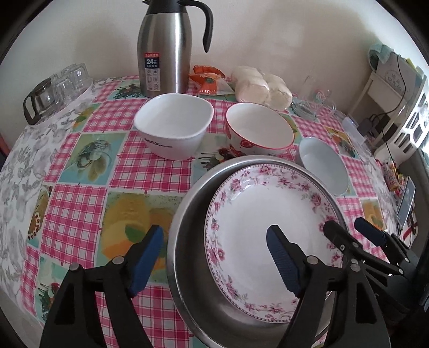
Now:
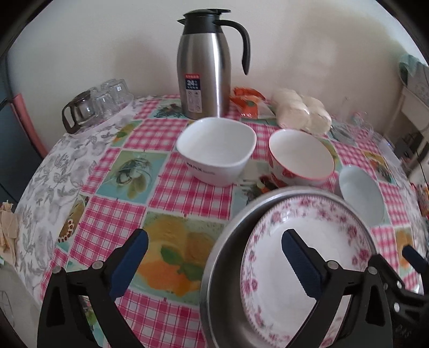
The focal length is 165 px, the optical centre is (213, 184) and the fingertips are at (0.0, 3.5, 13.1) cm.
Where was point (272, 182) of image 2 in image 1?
[230, 153]
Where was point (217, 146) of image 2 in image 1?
[174, 120]
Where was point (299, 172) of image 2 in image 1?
[257, 142]
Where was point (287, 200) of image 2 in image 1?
[246, 168]
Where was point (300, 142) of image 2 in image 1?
[259, 114]
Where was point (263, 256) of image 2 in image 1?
[226, 225]
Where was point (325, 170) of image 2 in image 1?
[285, 141]
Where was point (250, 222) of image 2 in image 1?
[209, 191]
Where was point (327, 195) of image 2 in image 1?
[287, 163]
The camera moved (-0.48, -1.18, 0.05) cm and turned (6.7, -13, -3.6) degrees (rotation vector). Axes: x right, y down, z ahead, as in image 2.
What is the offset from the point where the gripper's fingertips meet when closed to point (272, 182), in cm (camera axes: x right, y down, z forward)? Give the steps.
Same point in image 1: (230, 153)
Lens distortion: small
With the camera's turn undone = (230, 153) rotated by (-6.7, 13, 3.6) degrees = (270, 174)
Disparity in y = 174 - 182 = -8 px, too small to triangulate
Depth ≈ 26.0 cm
Right of the camera ≈ 9.6 cm
Down from the camera ≈ -0.3 cm
Offset = (right, down, depth) - fingertips = (9.6, -0.3, 26.0) - (0.0, 3.5, 13.1) = (9.6, -3.8, 12.9) cm
Between the fingers? no
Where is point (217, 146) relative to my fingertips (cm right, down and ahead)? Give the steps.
Same point in image 1: (174, 120)
Lens distortion: small
With the camera's turn undone = (174, 120) rotated by (-6.7, 13, 3.6) degrees = (216, 142)
Disparity in y = 142 - 146 = -4 px, too small to triangulate
Depth ≈ 29.6 cm
Right of the camera = (x - centre x) × depth / focal length = (217 - 213) × 29.6 / 165 = 0.7 cm
Down from the camera = (y - centre y) × depth / focal length = (146 - 184) × 29.6 / 165 = -6.8 cm
Offset = (right, down, depth) - fingertips = (0.7, -6.8, 29.6) - (0.0, 3.5, 13.1) = (0.7, -10.3, 16.5) cm
Between the fingers? no
